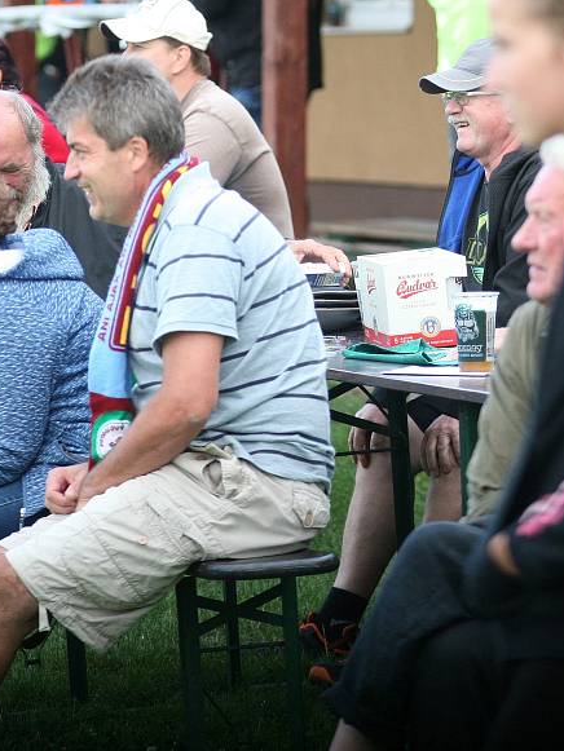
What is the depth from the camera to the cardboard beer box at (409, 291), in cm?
755.5
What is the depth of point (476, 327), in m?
7.074
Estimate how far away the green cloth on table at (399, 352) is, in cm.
749.6
